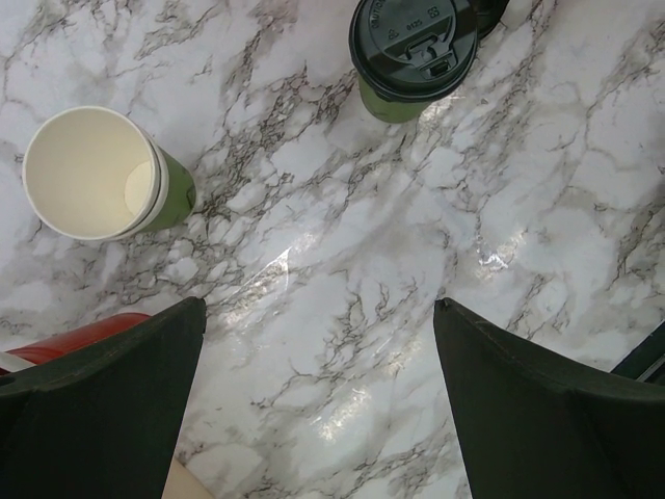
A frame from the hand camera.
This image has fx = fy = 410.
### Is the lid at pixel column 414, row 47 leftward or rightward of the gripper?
right

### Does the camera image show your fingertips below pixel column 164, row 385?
no

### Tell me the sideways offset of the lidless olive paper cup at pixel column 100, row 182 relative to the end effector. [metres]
0.184 metres to the left

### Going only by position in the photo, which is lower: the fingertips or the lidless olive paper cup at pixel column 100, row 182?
the fingertips

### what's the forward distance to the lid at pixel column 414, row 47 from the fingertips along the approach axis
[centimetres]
~20.0 centimetres

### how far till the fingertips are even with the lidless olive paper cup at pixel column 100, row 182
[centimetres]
~17.4 centimetres

